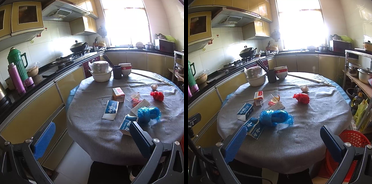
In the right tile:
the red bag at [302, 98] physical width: 5 centimeters
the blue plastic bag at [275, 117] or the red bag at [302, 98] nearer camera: the blue plastic bag
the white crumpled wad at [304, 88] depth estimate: 53 centimeters
